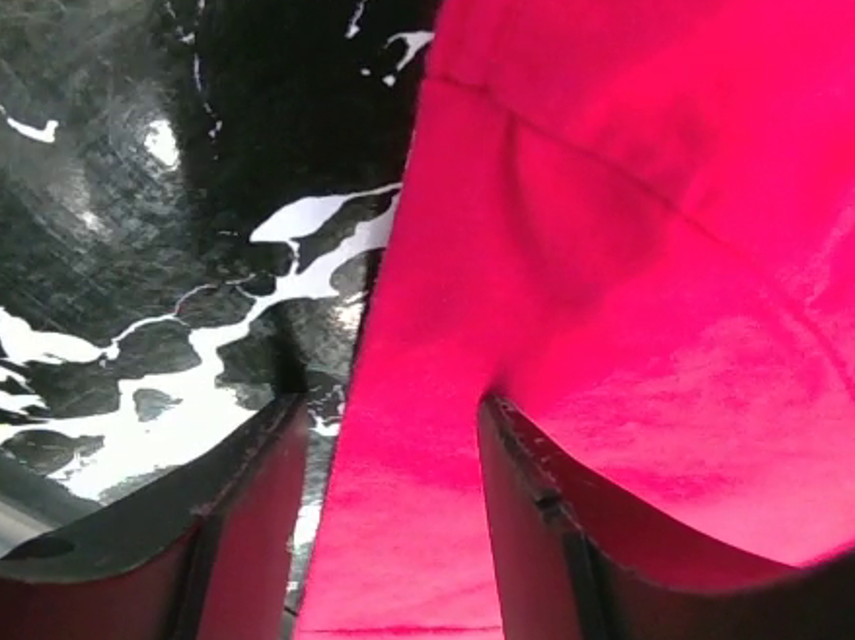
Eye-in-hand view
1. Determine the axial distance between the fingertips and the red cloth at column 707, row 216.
0.011 metres in the pointing direction.
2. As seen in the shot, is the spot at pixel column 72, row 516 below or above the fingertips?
In the shot, the spot at pixel column 72, row 516 is below the fingertips.
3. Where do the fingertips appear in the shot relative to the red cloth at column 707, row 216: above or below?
The fingertips appear below the red cloth at column 707, row 216 in the shot.
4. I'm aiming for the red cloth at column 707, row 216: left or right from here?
That's right.
